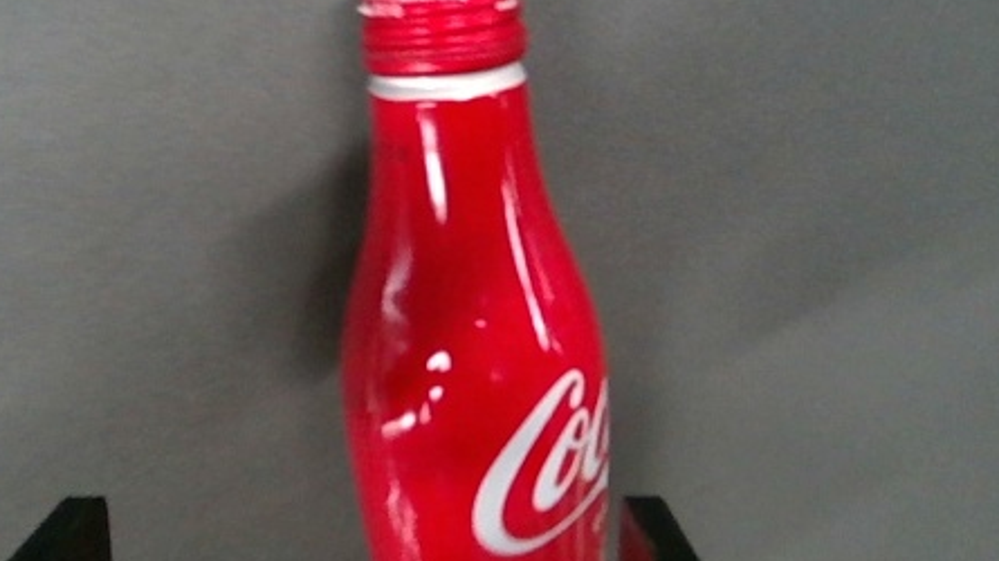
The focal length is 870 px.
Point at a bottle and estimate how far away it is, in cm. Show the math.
Location: (477, 384)
Endpoints: (341, 368), (600, 344)
Size in pixels = sqrt((600 - 341)^2 + (368 - 344)^2) = 260 px
Actual size: about 4.5 cm
Depth = focal length * actual size / size in pixels = 870 * 4.5 / 260 = 15.1 cm
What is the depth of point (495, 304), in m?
0.138
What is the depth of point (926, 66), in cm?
17.3
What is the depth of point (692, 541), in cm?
21.0
